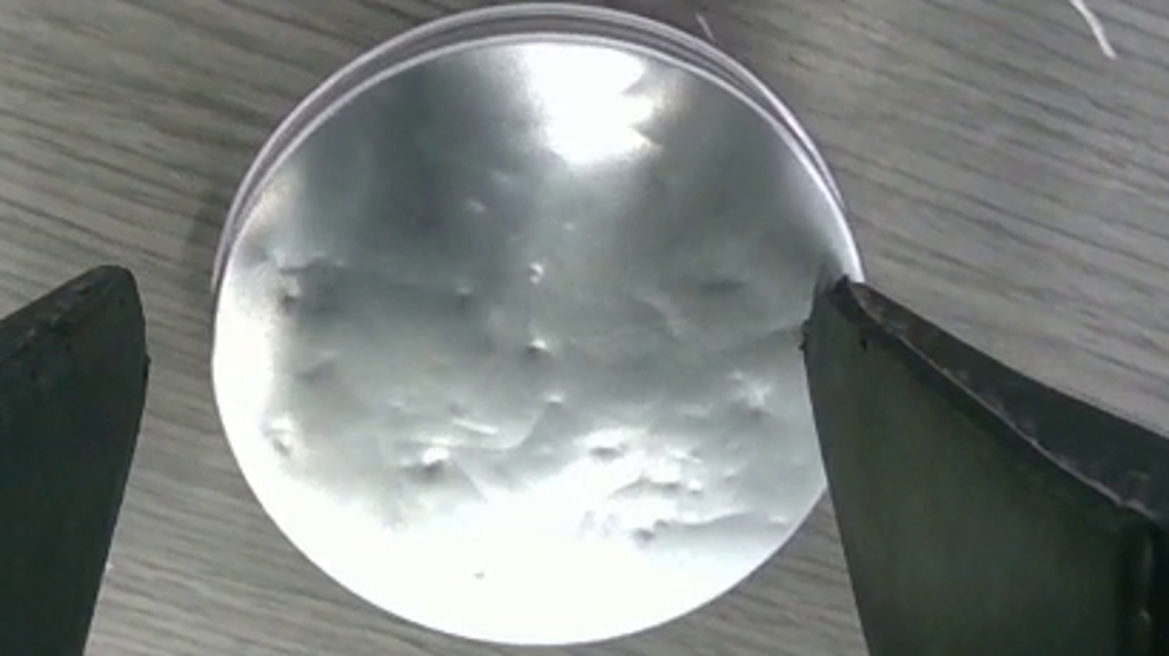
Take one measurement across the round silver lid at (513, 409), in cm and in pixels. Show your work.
True size ~ 8.1 cm
Opposite edges: (478, 636), (577, 10)
Size in pixels = sqrt((577 - 478)**2 + (636 - 10)**2) = 634 px
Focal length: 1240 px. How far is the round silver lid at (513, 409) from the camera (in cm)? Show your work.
Distance = focal length * true size / size in pixels = 1240 * 8.1 / 634 = 15.8 cm
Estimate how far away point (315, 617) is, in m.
0.175
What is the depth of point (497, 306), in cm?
14.7
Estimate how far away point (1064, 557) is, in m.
0.083
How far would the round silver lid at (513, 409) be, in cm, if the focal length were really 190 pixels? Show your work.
Distance = focal length * true size / size in pixels = 190 * 8.1 / 634 = 2.4 cm
